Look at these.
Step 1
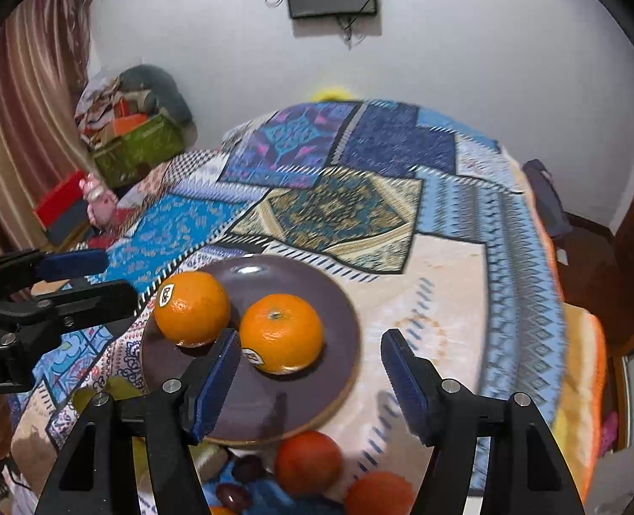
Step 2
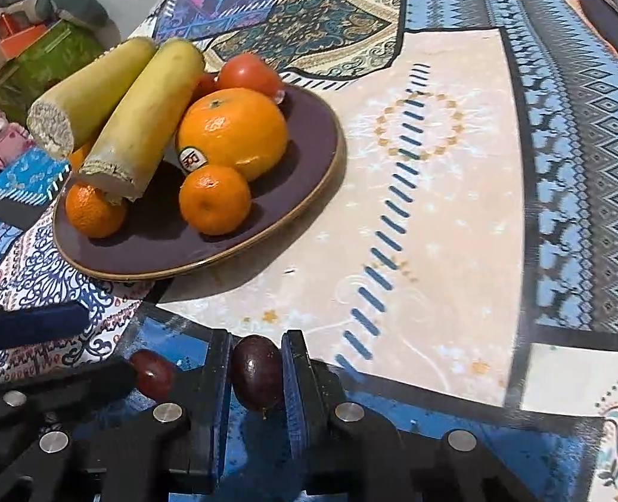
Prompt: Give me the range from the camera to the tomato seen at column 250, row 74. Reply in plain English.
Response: The camera is separated from the tomato seen at column 250, row 74 by 217mm.

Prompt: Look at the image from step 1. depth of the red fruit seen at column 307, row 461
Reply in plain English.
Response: The red fruit seen at column 307, row 461 is at a depth of 122mm.

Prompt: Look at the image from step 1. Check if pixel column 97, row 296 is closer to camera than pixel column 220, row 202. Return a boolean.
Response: True

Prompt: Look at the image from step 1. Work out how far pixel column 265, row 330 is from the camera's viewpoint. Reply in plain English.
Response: The distance between the lens and pixel column 265, row 330 is 178mm.

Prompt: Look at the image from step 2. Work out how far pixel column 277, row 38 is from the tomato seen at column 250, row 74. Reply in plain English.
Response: Straight-line distance, pixel column 277, row 38 to the tomato seen at column 250, row 74: 162mm.

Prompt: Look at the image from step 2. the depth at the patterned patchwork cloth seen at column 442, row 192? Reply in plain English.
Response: The range from the camera to the patterned patchwork cloth seen at column 442, row 192 is 171mm.

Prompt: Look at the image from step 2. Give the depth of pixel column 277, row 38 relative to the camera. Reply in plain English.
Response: Relative to the camera, pixel column 277, row 38 sits at a depth of 338mm.

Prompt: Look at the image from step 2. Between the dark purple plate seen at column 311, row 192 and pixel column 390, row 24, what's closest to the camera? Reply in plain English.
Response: In the depth comparison of the dark purple plate seen at column 311, row 192 and pixel column 390, row 24, the closer one is the dark purple plate seen at column 311, row 192.

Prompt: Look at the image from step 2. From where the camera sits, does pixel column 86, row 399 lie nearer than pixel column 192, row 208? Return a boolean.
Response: True

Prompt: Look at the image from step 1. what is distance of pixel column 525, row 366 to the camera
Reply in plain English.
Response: The distance from the camera to pixel column 525, row 366 is 150mm.

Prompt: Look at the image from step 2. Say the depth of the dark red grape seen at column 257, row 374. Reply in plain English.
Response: Relative to the camera, the dark red grape seen at column 257, row 374 sits at a depth of 112mm.

